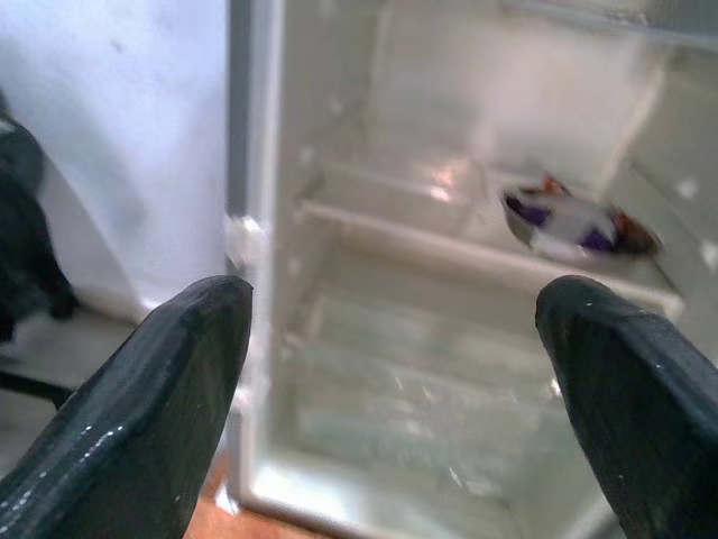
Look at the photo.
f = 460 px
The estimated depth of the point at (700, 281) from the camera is 41 centimeters.
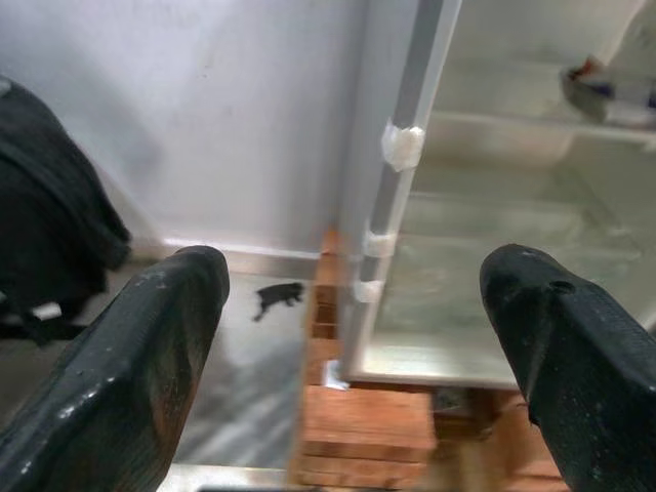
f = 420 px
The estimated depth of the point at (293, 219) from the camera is 102 centimeters.
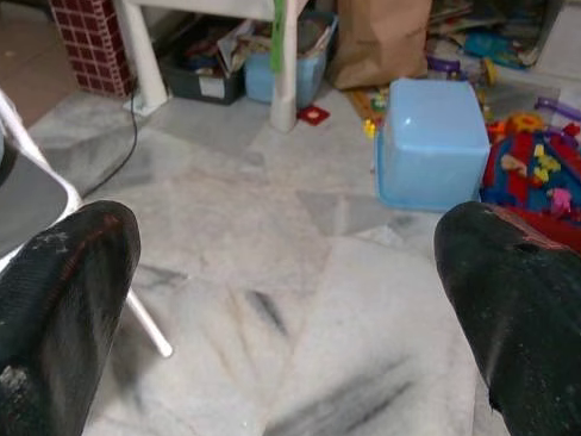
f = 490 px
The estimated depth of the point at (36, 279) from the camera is 6 centimeters.
